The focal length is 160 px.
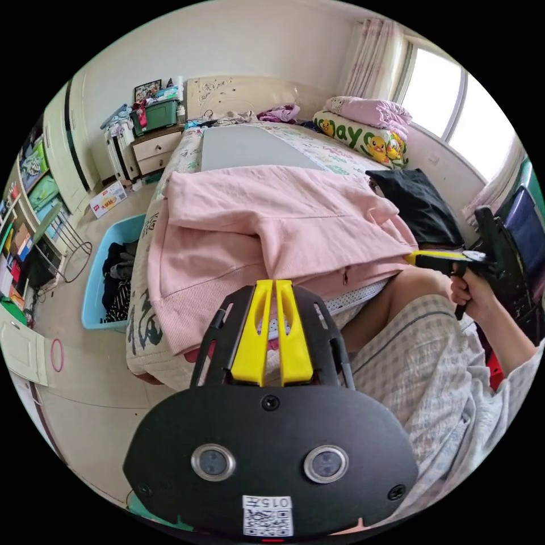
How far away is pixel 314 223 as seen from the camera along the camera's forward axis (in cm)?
28.7

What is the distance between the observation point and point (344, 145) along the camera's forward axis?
1080mm

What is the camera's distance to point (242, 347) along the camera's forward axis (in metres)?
0.07

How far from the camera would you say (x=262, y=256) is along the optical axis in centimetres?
24.0

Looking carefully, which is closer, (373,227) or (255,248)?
(255,248)

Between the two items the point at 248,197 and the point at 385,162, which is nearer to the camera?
the point at 248,197

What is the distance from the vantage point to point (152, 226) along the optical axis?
0.944ft

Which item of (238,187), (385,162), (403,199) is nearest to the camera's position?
(238,187)

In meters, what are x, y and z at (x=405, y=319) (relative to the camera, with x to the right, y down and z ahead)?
(0.213, 0.067, 0.204)

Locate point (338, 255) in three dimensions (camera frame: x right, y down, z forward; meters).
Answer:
(0.111, -0.040, 0.264)

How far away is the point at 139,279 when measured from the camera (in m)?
0.22

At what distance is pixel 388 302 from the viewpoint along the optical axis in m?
0.29

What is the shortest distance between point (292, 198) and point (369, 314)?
12.13 inches

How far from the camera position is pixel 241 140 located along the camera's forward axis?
0.66 metres

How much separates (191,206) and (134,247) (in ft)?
2.35

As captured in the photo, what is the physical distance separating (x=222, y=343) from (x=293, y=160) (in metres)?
0.69

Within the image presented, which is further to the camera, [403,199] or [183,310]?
[403,199]

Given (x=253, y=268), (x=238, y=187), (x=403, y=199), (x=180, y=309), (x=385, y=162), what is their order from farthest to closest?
(x=385, y=162) > (x=403, y=199) > (x=238, y=187) > (x=253, y=268) > (x=180, y=309)

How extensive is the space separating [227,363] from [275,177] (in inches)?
15.11

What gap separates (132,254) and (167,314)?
769 mm

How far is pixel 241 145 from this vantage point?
23.73 inches

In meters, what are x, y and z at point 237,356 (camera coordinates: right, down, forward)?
(-0.017, 0.036, 0.067)

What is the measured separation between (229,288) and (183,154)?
816 mm
